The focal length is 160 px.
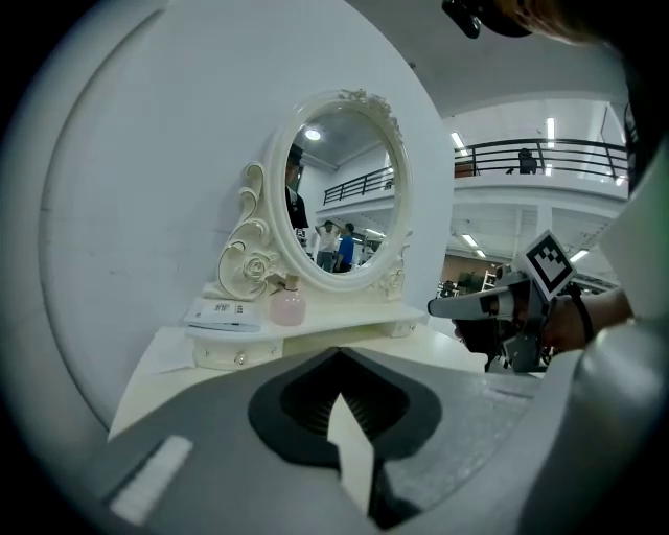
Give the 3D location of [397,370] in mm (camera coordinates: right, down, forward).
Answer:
(32, 52, 70)

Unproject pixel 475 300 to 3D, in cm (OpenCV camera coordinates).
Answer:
(16.3, 3.7, 14.7)

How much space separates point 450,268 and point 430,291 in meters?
5.87

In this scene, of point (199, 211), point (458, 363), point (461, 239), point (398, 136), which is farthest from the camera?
point (461, 239)

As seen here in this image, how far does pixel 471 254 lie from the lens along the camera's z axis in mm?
4560

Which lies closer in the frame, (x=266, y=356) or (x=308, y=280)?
(x=266, y=356)

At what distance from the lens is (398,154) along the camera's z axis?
50.7 centimetres

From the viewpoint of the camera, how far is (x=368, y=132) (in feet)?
1.47

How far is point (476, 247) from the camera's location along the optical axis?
404.9 cm

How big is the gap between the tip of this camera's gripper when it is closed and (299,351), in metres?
0.31

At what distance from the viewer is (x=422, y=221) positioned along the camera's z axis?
701 millimetres

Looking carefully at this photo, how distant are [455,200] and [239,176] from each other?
323.7 centimetres

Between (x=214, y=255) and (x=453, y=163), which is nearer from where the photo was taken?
(x=214, y=255)

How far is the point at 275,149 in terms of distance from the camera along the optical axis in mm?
298

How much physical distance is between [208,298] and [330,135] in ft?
1.78

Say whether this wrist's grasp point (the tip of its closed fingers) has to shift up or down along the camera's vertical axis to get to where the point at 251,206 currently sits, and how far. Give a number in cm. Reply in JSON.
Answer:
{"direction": "up", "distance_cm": 19.0}

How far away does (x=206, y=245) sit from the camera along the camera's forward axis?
0.943 feet

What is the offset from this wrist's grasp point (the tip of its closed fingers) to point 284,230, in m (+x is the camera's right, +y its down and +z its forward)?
(-0.125, -0.143, 0.239)

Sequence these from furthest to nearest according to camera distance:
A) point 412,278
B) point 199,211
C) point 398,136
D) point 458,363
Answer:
1. point 412,278
2. point 398,136
3. point 458,363
4. point 199,211

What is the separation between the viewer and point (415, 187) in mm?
622

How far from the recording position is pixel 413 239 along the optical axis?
0.67 metres

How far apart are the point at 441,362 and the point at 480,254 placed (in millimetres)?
6214

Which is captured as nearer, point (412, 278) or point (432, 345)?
point (432, 345)

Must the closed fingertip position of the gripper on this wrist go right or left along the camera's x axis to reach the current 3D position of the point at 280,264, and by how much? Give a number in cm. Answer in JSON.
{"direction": "left", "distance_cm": 14.1}

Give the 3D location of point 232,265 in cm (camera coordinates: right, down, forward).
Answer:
(-22.3, -0.7, 30.7)

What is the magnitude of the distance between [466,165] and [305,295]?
3747mm

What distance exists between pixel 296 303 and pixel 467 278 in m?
7.17
